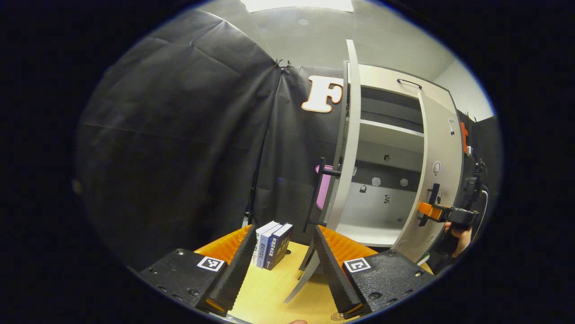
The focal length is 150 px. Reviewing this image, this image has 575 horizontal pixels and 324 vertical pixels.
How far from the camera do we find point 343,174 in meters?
0.147

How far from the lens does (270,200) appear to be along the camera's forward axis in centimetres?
71.6

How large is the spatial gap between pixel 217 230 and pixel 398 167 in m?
0.902

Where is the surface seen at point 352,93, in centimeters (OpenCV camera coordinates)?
(8.5, -10.3, 15.0)

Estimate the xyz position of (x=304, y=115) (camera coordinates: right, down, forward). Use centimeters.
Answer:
(9.4, -29.0, 71.3)

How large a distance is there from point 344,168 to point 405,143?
53.9 cm

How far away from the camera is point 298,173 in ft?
2.361

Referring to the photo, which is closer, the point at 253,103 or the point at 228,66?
the point at 228,66

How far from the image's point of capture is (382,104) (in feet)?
1.466

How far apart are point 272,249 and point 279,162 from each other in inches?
18.09

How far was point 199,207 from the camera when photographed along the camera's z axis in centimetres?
43.5

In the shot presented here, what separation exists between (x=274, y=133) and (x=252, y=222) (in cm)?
54.7

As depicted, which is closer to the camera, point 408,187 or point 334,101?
point 408,187

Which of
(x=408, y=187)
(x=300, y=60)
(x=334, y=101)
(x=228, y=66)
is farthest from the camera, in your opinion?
(x=300, y=60)

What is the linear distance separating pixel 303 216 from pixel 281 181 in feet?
0.806

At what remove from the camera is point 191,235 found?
0.404 m

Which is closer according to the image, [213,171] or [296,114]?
[213,171]

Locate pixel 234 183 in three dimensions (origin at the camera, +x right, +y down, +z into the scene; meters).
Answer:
(-0.224, 0.095, 0.584)

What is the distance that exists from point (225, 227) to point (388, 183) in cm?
80.0

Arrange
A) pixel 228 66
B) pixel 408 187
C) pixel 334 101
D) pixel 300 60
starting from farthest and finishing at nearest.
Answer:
pixel 300 60, pixel 334 101, pixel 408 187, pixel 228 66

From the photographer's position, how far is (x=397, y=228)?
44.4cm

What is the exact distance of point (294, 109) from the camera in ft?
2.407

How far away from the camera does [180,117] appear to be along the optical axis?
0.993 ft
